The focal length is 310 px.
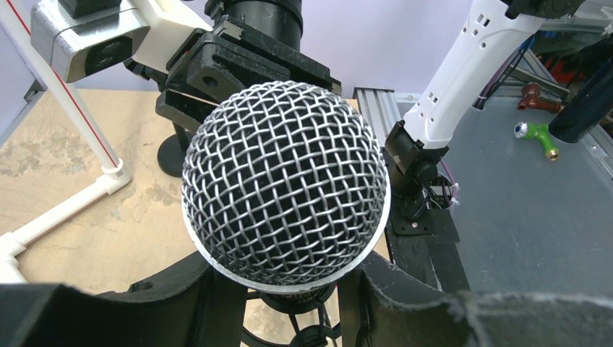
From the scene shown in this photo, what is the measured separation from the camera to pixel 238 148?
0.07 meters

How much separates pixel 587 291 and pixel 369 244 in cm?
61.0

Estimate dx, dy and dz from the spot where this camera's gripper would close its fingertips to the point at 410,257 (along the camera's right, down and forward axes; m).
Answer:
(0.168, 0.108, 0.354)

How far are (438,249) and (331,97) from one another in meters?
0.50

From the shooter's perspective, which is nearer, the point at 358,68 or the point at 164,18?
the point at 164,18

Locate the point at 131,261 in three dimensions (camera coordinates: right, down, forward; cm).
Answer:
(-27.1, 12.8, 46.5)

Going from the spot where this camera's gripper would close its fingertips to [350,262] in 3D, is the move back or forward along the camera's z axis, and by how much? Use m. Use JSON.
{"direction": "back", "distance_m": 0.067}

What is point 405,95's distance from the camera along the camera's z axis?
2.532 ft

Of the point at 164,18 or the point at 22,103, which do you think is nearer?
the point at 164,18

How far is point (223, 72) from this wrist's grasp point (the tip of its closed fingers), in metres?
0.08

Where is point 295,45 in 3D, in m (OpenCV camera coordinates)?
(-0.010, -0.085, 0.201)

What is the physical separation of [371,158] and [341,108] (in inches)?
0.58

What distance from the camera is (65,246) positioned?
0.47 metres

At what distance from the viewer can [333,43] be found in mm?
676

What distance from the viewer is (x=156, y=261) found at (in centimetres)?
46.8

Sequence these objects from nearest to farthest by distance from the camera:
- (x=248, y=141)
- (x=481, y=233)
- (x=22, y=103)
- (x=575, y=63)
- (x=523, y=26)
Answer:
(x=248, y=141) < (x=523, y=26) < (x=481, y=233) < (x=22, y=103) < (x=575, y=63)

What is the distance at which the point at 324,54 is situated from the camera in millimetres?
697

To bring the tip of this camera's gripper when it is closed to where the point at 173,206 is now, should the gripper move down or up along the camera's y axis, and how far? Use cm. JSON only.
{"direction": "down", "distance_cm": 2.7}

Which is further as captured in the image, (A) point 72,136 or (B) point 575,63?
(B) point 575,63

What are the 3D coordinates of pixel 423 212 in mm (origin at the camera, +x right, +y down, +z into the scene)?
(200, 64, 552)

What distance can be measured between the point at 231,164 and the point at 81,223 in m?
0.56

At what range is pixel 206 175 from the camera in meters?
0.07

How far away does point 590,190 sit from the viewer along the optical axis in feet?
2.04

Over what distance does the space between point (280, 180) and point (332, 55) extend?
688 millimetres

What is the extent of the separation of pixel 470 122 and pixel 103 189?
0.76 meters

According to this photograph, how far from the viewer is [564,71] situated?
1694 mm

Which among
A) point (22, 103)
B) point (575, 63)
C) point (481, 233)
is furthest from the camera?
point (575, 63)
